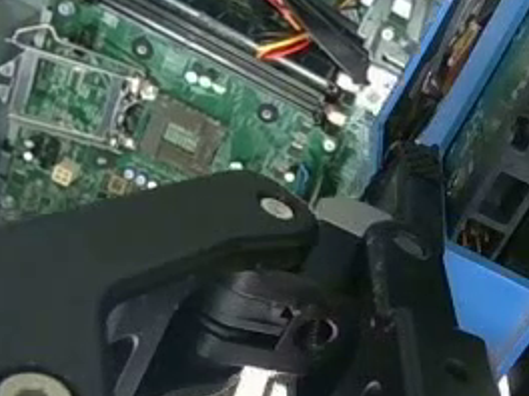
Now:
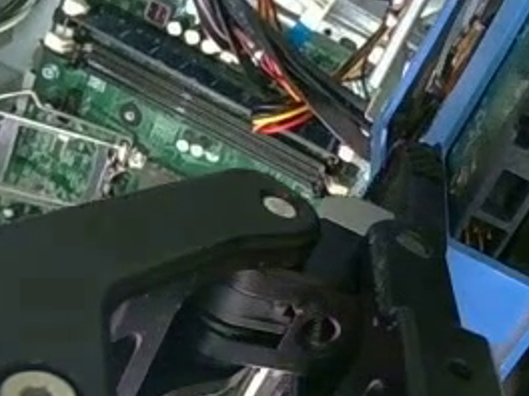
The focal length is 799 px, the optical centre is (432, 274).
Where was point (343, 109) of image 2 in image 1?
[340, 34]
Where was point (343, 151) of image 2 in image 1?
[342, 78]
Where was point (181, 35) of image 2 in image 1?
out of view
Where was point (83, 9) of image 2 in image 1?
out of view
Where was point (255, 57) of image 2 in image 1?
out of view
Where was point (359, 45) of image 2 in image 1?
out of view
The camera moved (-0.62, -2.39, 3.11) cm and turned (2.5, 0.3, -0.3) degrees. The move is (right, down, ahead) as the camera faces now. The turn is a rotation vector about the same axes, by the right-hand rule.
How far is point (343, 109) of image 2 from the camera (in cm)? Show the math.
In image 1: (340, 34)
Lens distortion: small
With the camera's turn undone = (340, 34) rotated by (-2.5, -0.3, 0.3) degrees = (338, 71)
Disparity in y = 71 - 109 = -38 px
Pixels from centre = 71 - 274 = -203 px
Depth = (focal length × move down - pixels from centre × move ahead) / disparity = (799 × (-2.39) - (-203) × 3.11) / (-38) = (-1909.61 - (-631.33)) / (-38) = -1278.28 / (-38) = 33.6 cm
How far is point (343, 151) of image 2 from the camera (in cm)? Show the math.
In image 1: (342, 78)
Lens distortion: small
With the camera's turn undone = (342, 78) rotated by (-2.5, -0.3, 0.3) degrees = (340, 114)
Disparity in y = 114 - 151 = -37 px
Pixels from centre = 114 - 274 = -160 px
Depth = (focal length × move down - pixels from centre × move ahead) / disparity = (799 × (-2.39) - (-160) × 3.11) / (-37) = (-1909.61 - (-497.6)) / (-37) = -1412.01 / (-37) = 38.2 cm
